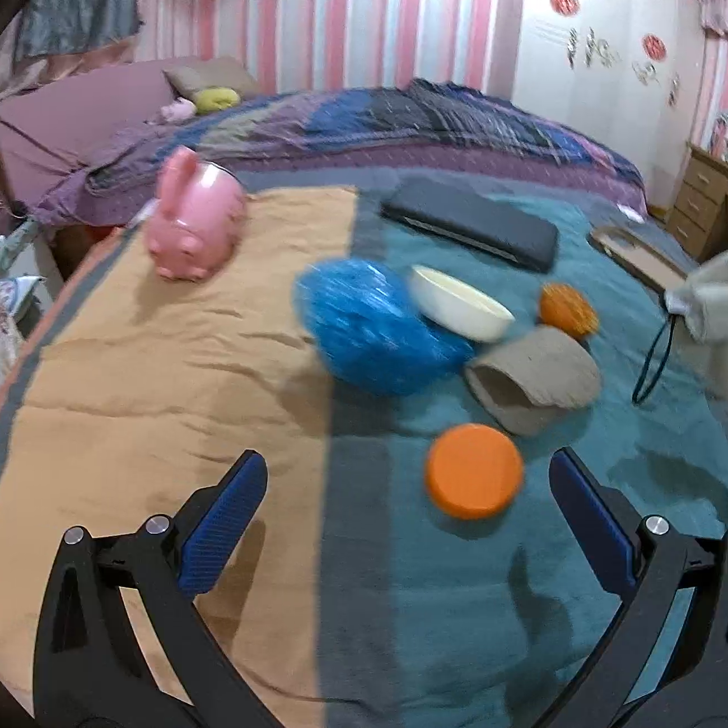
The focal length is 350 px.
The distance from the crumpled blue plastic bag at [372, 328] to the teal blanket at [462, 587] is 111 millimeters.
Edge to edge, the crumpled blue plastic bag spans 54 millimeters.
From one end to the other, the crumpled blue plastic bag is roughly 78 millimeters.
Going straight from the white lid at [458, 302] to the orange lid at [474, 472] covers 79 millimeters.
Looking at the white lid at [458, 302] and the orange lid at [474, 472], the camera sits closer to the orange lid.
